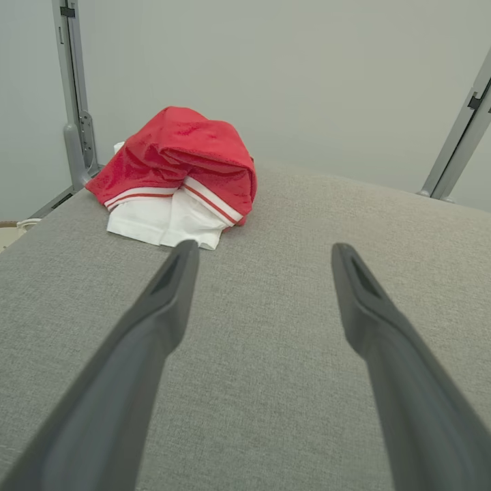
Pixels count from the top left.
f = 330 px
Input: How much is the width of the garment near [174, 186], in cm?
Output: Roughly 15.8 centimetres.
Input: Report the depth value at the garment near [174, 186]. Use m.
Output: It's roughly 0.361 metres from the lens.
